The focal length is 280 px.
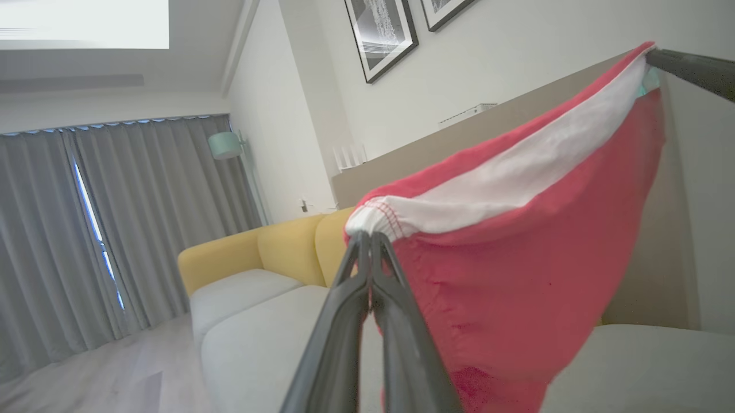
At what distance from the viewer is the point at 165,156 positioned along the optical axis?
2.950 m

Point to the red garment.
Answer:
(517, 258)

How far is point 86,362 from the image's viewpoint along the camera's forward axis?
2136mm

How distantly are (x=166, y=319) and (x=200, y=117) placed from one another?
2228 millimetres

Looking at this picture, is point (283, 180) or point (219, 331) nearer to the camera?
point (219, 331)

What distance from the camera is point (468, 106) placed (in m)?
1.227

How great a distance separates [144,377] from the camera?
164.3cm

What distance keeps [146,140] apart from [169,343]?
2.089 m

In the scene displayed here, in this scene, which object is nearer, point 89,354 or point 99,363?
point 99,363

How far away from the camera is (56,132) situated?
2455 millimetres

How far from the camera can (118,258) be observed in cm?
264.9

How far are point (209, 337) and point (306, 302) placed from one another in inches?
16.10

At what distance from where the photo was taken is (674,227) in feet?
2.039

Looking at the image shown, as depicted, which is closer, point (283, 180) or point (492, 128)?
point (492, 128)

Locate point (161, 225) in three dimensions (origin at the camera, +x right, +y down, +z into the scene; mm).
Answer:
(-2143, 71, 2872)

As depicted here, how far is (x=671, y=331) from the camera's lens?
47.2 cm

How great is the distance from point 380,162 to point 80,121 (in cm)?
307.2

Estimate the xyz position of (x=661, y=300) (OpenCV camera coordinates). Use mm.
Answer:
(741, 207, 670)
